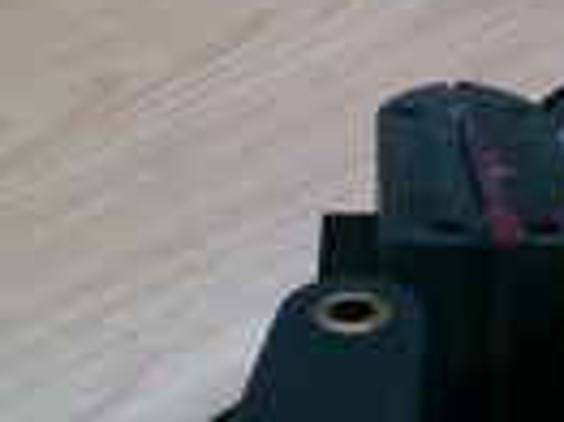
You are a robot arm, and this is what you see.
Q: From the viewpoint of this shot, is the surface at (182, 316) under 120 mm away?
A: Nope.
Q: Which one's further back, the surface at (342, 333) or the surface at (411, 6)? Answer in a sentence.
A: The surface at (411, 6) is further away.
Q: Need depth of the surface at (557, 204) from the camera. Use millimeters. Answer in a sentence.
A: The depth is 84 mm.
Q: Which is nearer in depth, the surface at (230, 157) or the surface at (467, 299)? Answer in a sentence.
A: It looks like the surface at (467, 299) is nearer.
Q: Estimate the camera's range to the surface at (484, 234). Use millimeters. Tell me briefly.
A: Around 80 mm.
